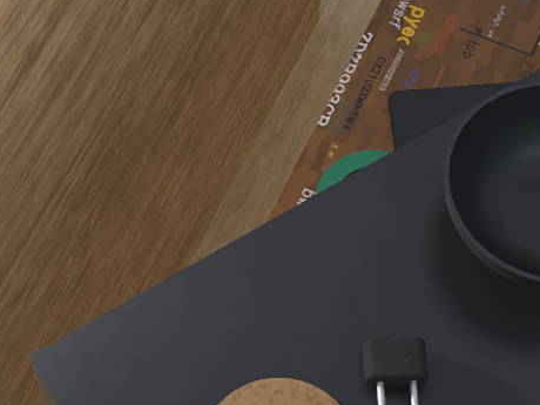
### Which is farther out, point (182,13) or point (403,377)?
point (182,13)

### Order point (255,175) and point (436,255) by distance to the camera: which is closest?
point (436,255)

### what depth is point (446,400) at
902mm

